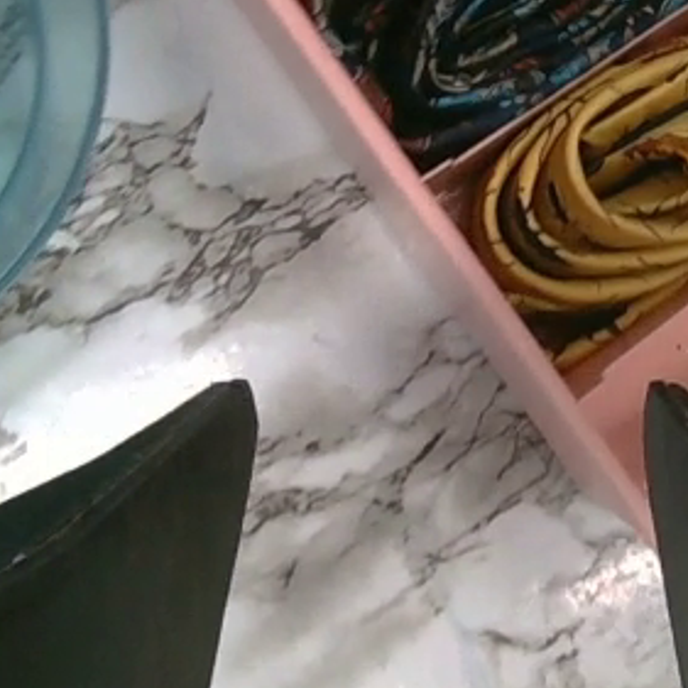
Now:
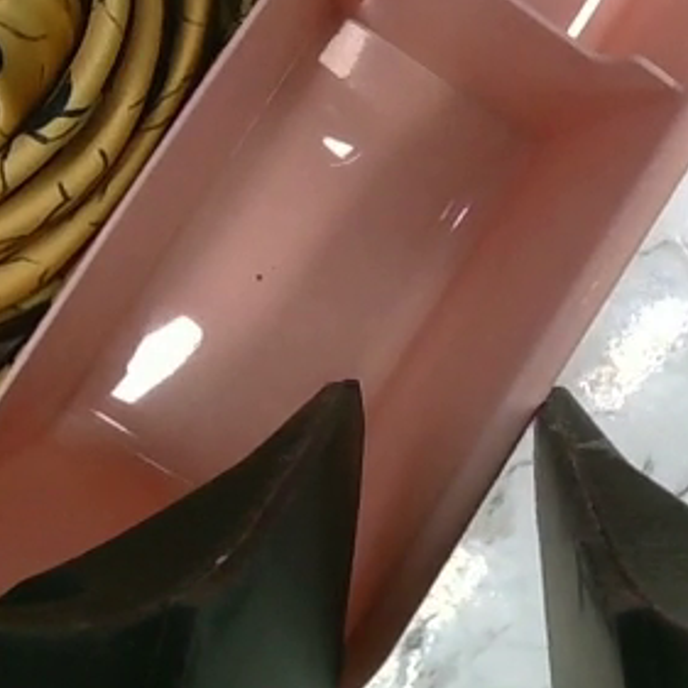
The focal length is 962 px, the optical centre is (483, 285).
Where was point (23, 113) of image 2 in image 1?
out of view
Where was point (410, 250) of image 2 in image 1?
out of view
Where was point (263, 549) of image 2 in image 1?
on the gripper
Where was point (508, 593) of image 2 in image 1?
out of view
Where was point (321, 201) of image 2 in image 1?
out of view
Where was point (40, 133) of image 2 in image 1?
out of view
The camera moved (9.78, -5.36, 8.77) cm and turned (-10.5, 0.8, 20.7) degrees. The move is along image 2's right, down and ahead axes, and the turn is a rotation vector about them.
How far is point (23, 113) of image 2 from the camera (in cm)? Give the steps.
Match in image 1: out of view, so can't triangulate
Depth by eye ≈ 13.4 cm
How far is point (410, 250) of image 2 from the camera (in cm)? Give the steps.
Match in image 1: out of view, so can't triangulate
Depth by eye ≈ 21.2 cm
